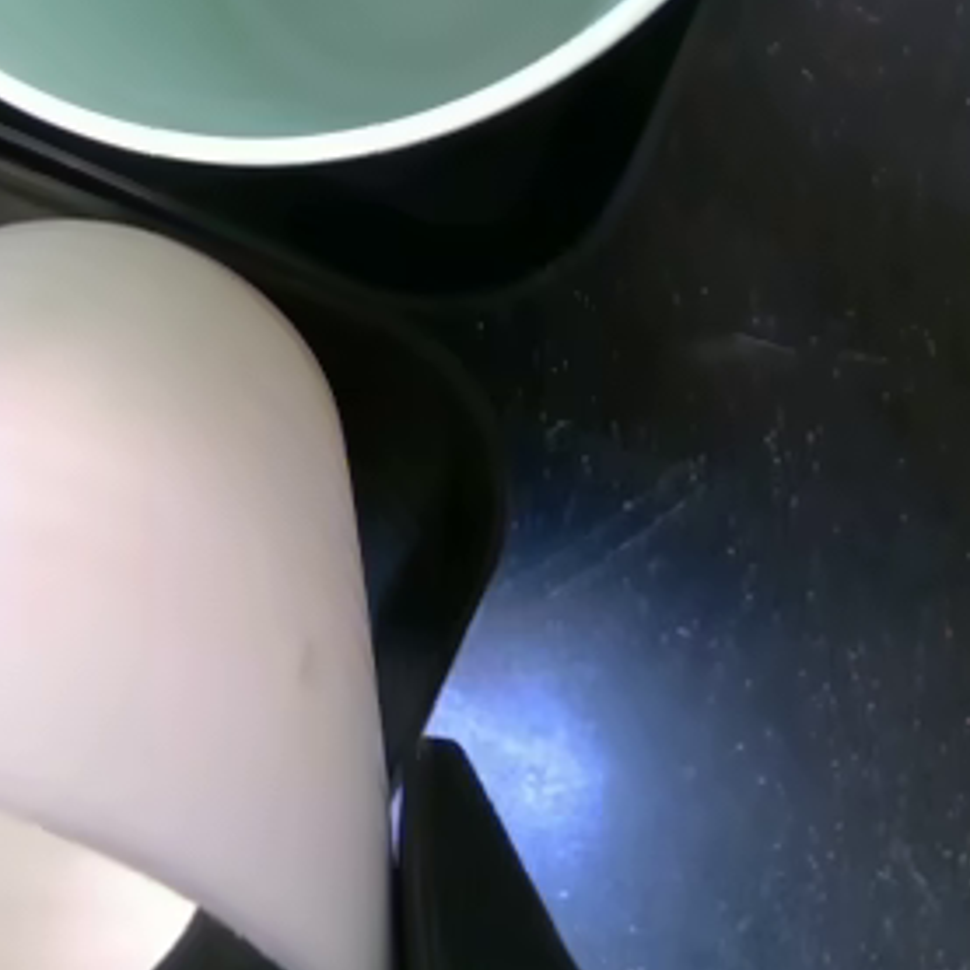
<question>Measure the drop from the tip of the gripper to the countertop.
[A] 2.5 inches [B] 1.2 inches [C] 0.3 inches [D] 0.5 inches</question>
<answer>A</answer>
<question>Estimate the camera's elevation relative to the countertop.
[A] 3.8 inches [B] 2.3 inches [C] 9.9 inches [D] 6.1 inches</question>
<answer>D</answer>
